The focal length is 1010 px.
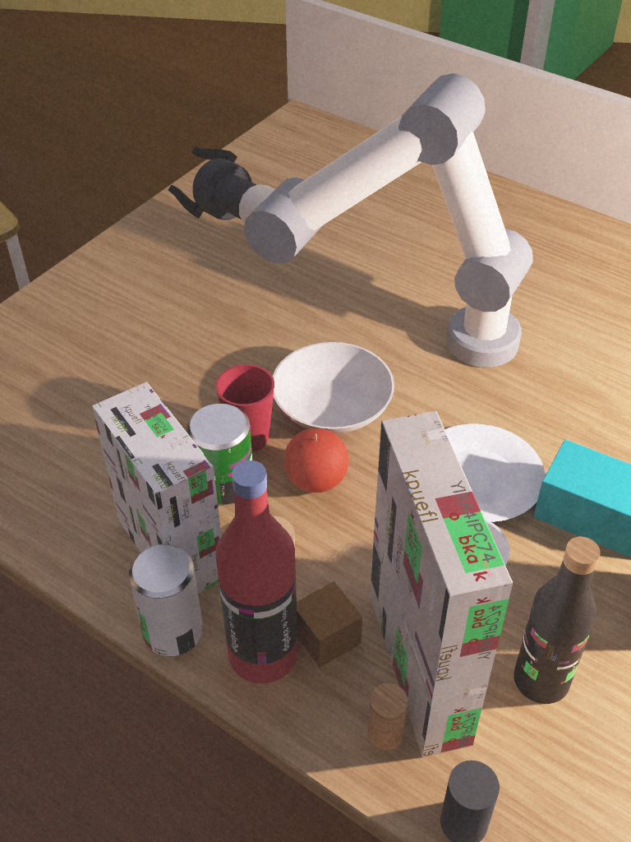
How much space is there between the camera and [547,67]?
360.6cm

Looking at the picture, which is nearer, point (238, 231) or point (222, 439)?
point (222, 439)

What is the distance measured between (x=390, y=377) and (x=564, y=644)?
0.47 metres

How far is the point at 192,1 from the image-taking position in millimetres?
3961

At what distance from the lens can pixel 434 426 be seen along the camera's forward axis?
93.0 cm

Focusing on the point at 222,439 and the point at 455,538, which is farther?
the point at 222,439

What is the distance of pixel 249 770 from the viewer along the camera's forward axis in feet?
6.22

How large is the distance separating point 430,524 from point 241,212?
636mm

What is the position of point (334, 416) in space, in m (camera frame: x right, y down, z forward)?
(0.026, -0.006, 1.336)

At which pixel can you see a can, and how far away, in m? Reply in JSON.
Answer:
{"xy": [167, 599], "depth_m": 1.013}

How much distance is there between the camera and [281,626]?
1007 mm

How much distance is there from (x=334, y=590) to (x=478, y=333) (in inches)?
18.55

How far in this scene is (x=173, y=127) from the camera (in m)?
3.46

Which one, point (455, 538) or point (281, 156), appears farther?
point (281, 156)

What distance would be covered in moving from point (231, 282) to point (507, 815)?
871mm

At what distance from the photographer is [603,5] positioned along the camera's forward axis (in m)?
3.58

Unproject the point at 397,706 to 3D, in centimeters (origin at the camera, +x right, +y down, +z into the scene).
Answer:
(7.9, 27.7, 97.8)

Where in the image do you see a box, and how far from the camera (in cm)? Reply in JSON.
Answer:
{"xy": [435, 582], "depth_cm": 84.3}

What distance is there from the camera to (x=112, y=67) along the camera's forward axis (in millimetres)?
3744
